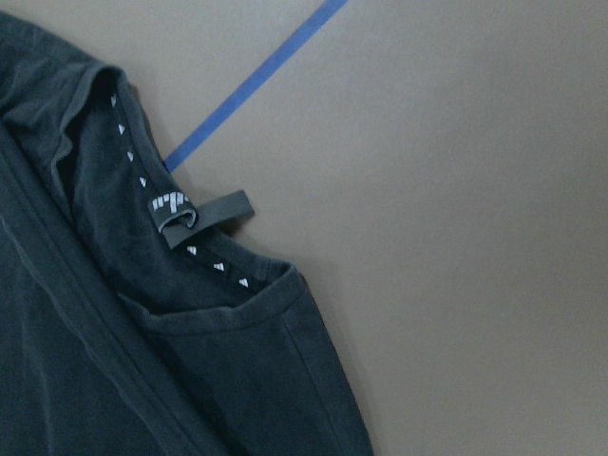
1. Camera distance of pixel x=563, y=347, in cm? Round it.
22 centimeters
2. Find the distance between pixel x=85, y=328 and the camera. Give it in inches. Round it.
11 inches
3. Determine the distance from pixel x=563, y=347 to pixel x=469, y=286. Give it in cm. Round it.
5 centimeters
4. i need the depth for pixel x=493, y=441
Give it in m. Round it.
0.22 meters
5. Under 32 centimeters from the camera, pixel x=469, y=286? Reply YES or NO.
YES
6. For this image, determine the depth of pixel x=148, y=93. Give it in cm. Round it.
29 centimeters
